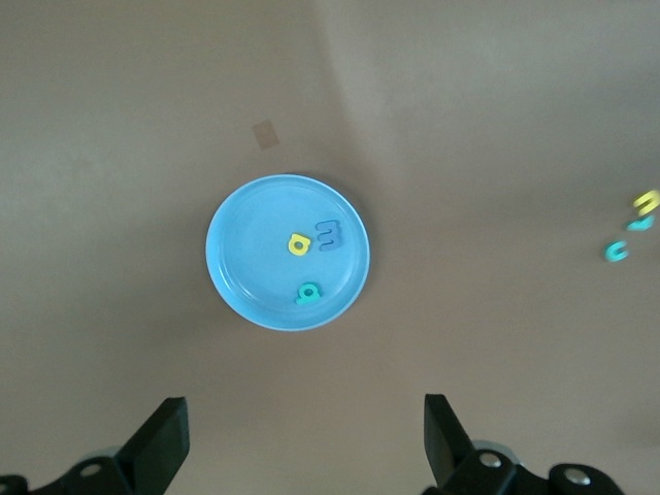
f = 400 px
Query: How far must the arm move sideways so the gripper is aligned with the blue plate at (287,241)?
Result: 4.8 centimetres to the left
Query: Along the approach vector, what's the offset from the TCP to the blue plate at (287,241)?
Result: 34.0 centimetres
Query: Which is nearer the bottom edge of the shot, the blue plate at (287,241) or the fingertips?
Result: the fingertips
